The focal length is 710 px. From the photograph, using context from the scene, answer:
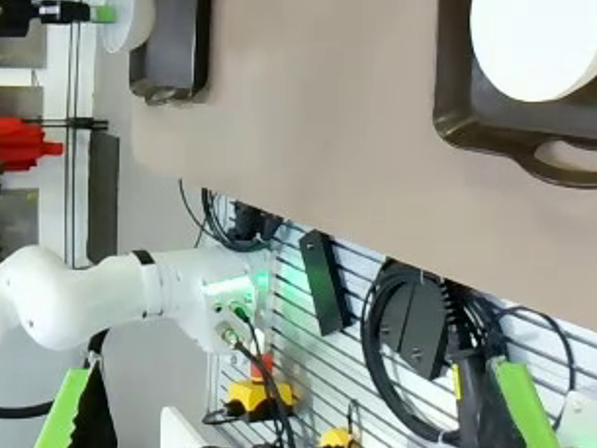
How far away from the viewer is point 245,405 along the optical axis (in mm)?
1076

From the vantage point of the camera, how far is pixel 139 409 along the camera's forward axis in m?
3.852

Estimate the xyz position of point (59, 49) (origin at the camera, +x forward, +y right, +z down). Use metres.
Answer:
(3.880, -1.386, -1.002)

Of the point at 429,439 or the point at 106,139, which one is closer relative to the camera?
the point at 429,439

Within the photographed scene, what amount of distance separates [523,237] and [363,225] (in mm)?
203

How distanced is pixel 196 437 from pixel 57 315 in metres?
0.456

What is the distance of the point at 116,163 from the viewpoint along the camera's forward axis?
12.926 ft

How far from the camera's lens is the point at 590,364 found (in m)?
0.634

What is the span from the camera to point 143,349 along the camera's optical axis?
3732 millimetres

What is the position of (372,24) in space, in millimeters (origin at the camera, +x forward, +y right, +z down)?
(658, 72, -190)

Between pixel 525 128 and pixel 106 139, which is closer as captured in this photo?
pixel 525 128

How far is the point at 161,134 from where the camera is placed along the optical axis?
3.740 ft

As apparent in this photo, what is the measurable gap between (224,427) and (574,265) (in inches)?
37.66

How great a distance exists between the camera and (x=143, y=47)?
115.5 centimetres

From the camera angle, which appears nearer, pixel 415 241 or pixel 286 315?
pixel 415 241

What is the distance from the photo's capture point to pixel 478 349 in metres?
0.734

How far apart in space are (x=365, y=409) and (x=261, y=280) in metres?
0.301

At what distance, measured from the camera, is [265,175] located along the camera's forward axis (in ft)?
2.792

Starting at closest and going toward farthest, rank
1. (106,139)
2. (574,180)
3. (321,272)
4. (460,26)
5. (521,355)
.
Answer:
(574,180)
(460,26)
(521,355)
(321,272)
(106,139)

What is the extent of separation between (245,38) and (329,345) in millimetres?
449

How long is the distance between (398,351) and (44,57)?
356.4 cm

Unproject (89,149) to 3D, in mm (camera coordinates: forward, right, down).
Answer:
(3976, -1211, -424)

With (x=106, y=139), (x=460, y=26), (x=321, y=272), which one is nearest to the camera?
(x=460, y=26)
